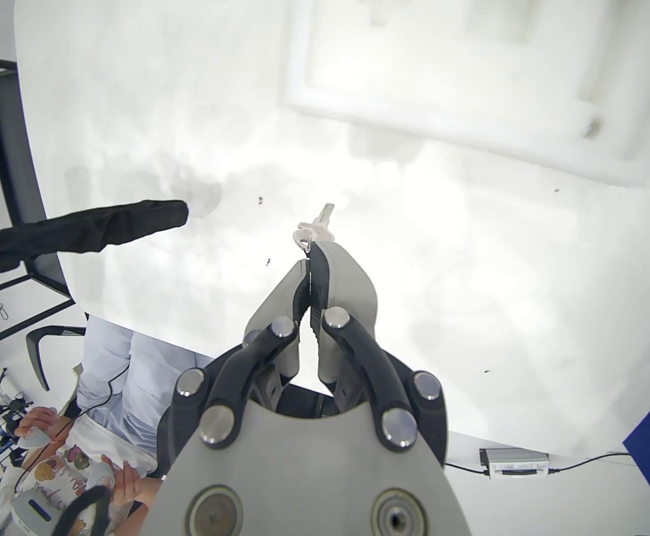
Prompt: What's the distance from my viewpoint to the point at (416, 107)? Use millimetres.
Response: 194 millimetres, roughly.

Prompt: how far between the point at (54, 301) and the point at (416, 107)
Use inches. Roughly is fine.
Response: Roughly 85 inches in a straight line.

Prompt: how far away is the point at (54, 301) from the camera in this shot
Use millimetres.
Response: 1424 millimetres.

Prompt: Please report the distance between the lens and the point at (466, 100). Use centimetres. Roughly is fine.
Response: Roughly 18 centimetres.

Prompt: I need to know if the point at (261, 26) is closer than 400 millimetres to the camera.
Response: yes

